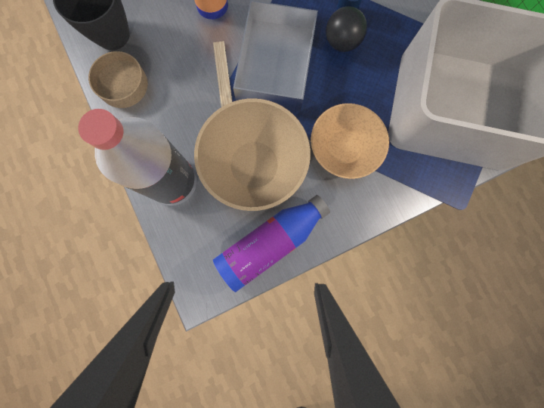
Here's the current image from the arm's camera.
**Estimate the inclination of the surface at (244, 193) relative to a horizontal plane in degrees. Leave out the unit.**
49

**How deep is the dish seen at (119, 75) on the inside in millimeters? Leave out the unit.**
19

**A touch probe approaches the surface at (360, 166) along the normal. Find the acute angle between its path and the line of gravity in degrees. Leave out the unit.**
46

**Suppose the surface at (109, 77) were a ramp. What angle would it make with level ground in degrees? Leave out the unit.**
0

